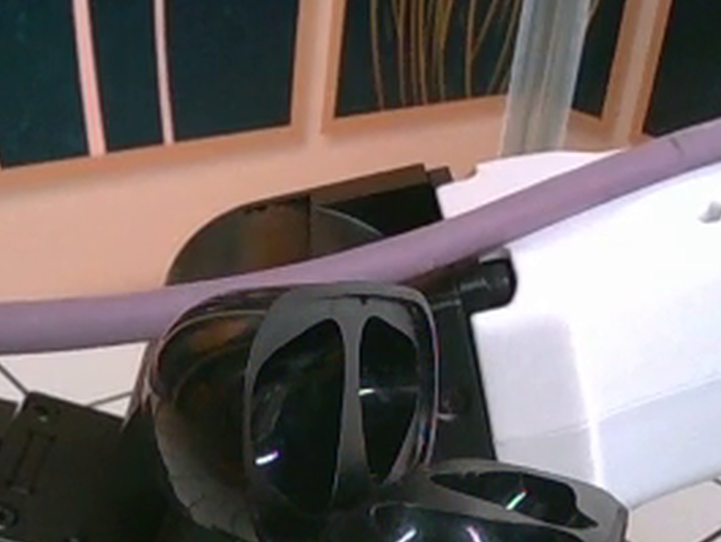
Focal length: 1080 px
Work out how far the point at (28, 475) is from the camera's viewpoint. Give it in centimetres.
21
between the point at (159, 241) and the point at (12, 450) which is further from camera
point at (159, 241)
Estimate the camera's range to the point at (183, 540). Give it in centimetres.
17
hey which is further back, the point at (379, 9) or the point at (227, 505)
point at (379, 9)
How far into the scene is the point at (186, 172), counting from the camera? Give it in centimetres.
78
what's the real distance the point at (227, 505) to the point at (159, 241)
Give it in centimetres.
72
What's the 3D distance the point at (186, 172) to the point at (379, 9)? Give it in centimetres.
20
